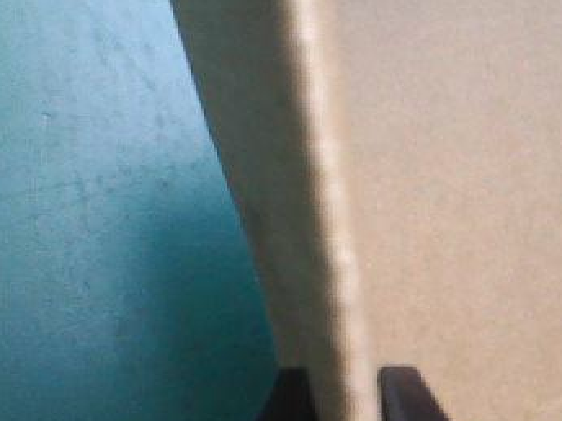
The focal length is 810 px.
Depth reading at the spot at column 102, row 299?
10.5 inches.
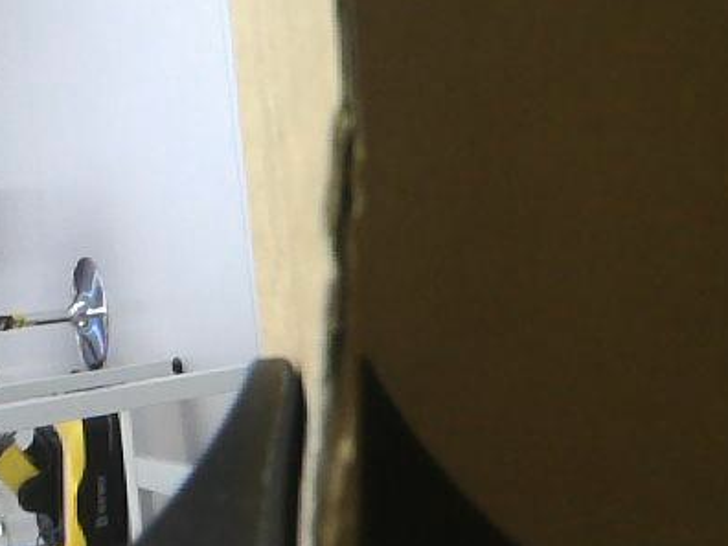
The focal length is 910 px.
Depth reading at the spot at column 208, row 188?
106.2 inches.
